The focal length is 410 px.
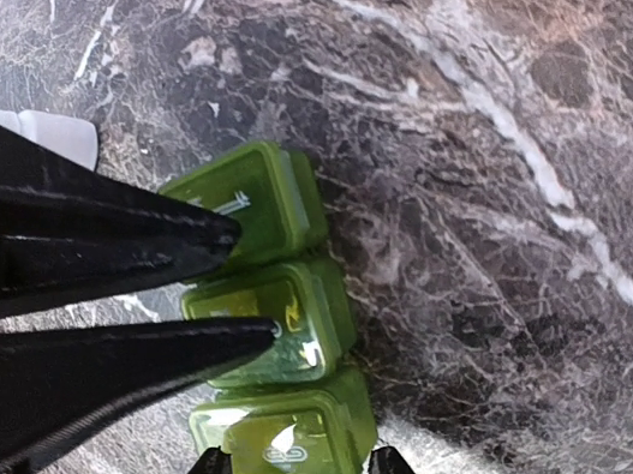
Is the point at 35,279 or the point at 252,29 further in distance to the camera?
the point at 252,29

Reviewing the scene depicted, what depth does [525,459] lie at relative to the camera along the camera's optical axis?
0.091 metres

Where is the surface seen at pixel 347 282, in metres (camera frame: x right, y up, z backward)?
(0.008, -0.012, -0.111)

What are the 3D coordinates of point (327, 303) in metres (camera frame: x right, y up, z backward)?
(0.002, -0.015, -0.091)

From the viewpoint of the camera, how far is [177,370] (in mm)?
60

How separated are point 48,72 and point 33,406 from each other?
0.652 feet

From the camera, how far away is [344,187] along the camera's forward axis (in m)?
0.109

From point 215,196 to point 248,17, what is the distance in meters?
0.064

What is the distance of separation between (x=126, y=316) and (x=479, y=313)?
0.131 m

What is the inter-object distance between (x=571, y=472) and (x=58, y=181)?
0.137 m

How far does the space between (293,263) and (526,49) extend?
77 millimetres

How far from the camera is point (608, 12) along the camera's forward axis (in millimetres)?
75

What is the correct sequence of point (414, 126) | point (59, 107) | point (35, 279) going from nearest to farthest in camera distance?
point (35, 279), point (414, 126), point (59, 107)

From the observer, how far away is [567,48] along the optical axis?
0.267ft

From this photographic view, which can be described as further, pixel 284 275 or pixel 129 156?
pixel 129 156

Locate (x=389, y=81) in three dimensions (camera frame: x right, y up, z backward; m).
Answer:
(0.019, 0.041, -0.102)

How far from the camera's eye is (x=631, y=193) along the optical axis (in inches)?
3.07

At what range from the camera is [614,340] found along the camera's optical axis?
0.081m

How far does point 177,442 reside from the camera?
146 mm

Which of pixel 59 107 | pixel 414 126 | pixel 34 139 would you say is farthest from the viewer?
pixel 59 107

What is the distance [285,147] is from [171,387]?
0.076 m

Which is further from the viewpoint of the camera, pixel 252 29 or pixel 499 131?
pixel 252 29

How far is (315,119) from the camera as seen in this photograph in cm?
11.1
